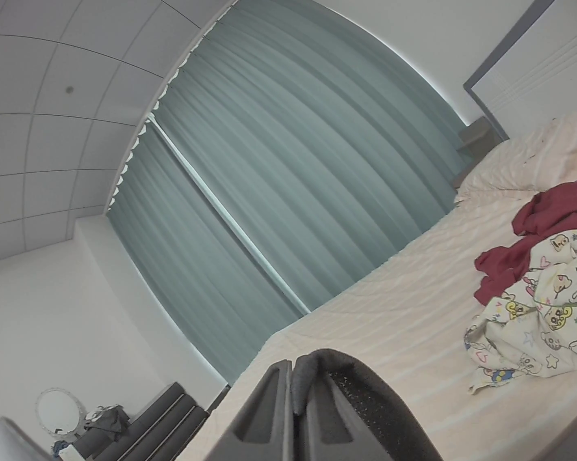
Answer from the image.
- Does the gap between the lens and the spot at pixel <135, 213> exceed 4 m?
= Nope.
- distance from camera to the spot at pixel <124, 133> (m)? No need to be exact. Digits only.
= 1.87
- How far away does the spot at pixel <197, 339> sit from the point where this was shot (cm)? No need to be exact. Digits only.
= 214
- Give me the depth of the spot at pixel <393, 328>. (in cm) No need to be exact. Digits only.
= 53
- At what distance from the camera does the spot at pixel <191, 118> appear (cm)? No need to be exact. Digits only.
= 175
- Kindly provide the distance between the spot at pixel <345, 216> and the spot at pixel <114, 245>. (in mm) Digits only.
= 2818
